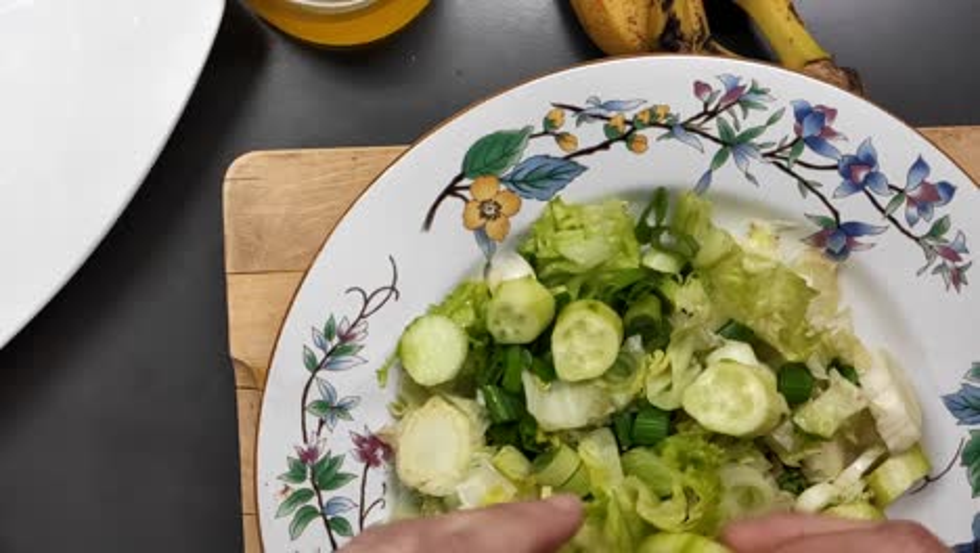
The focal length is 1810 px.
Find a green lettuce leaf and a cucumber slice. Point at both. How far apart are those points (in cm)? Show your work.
Green lettuce leaf: at (750, 285), depth ≈ 68.0 cm
Cucumber slice: at (733, 399), depth ≈ 66.2 cm
Offset across the image ≈ 4.2 cm
Depth offset = 68.0 − 66.2 = 1.8 cm
Straight-line distance = √(offset across the image² + depth offset²) = √(4.2² + 1.8²) = 4.6 cm
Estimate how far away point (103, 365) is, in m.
0.74
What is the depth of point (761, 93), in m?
0.67
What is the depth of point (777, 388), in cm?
67.6
